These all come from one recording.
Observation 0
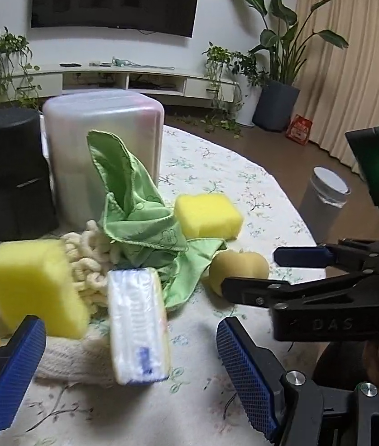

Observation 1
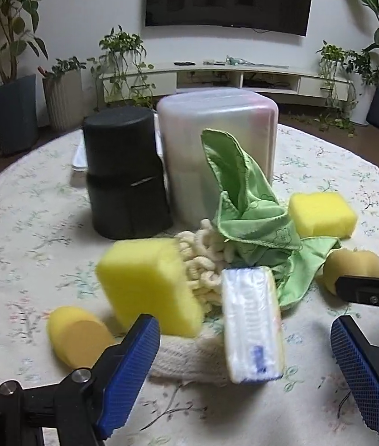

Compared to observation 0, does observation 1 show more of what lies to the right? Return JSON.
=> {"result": "no"}
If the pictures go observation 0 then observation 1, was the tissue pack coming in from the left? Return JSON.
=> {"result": "yes"}
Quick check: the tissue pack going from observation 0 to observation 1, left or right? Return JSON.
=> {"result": "right"}
